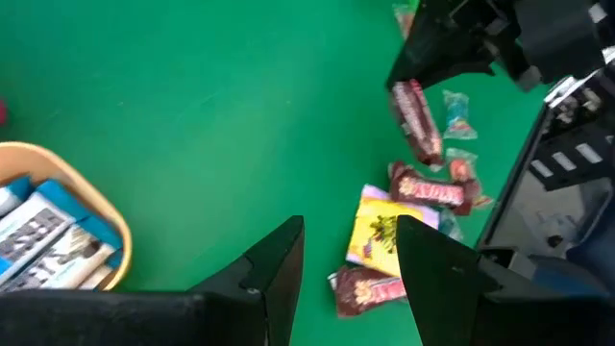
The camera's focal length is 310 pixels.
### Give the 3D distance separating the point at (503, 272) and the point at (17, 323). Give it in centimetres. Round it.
8

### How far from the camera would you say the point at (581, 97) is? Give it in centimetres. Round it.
54

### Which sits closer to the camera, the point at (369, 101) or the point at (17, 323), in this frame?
point at (17, 323)

